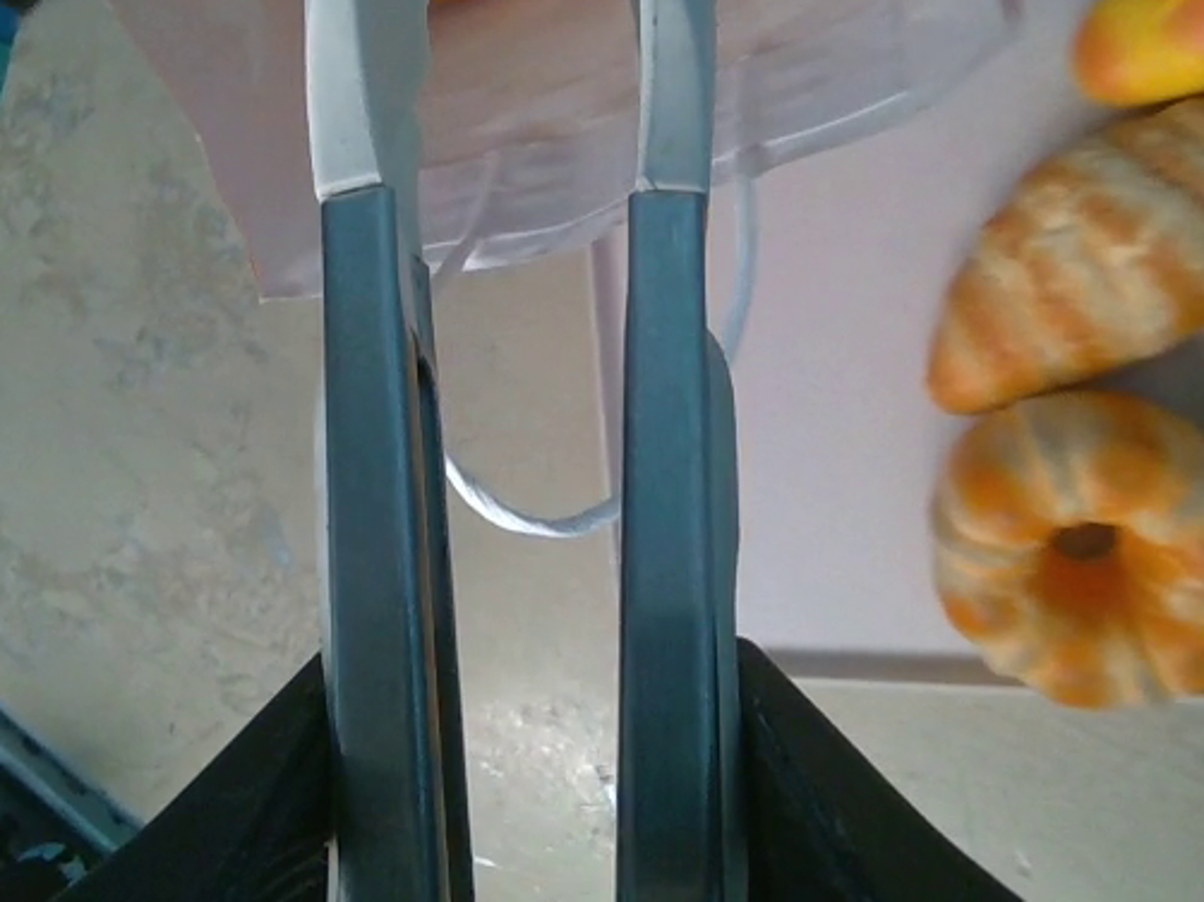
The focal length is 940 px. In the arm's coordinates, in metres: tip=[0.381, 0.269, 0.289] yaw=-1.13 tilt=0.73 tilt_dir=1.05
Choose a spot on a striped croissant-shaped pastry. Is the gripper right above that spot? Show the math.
Striped croissant-shaped pastry: pixel (1138, 233)
Spot straight below the gripper: (537, 686)
Gap right in the image ≈ 0.076 m
Gap up in the image ≈ 0.085 m
Image right, in the arm's axes = (cos(yaw), sin(yaw)) = (cos(-1.13), sin(-1.13)) = (0.427, -0.904)
Image up, in the arm's axes = (-sin(yaw), cos(yaw)) = (0.904, 0.427)
Move = gap right * image right + gap up * image up = 0.076 * (0.427, -0.904) + 0.085 * (0.904, 0.427) = (0.109, -0.032) m
New position = tip + move = (0.381, 0.269) + (0.109, -0.032) = (0.490, 0.237) m
Length of the move = sqrt(0.109^2 + (-0.032)^2) = 0.114 m
Lined up (within 0.02 m)? 0.114 >= 0.02, so no
